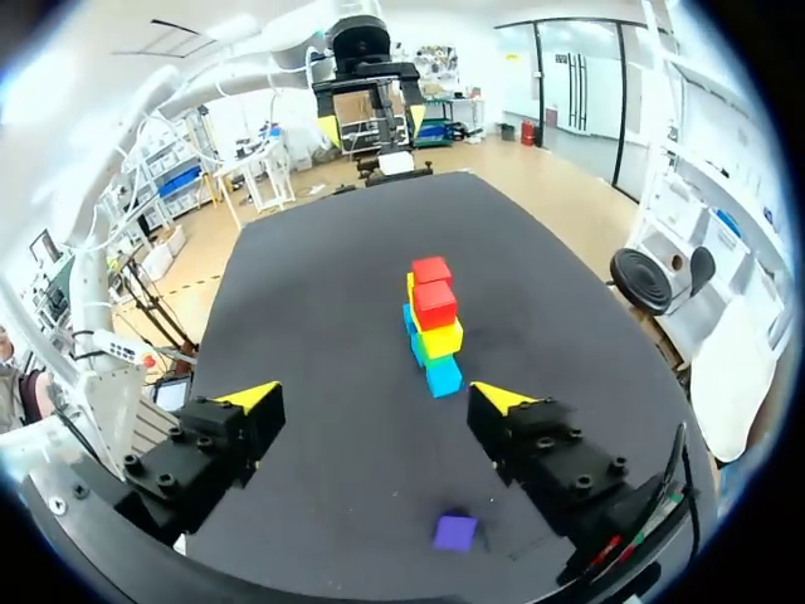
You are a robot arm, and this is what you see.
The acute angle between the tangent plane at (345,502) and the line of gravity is 90°.
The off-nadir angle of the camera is 43°.
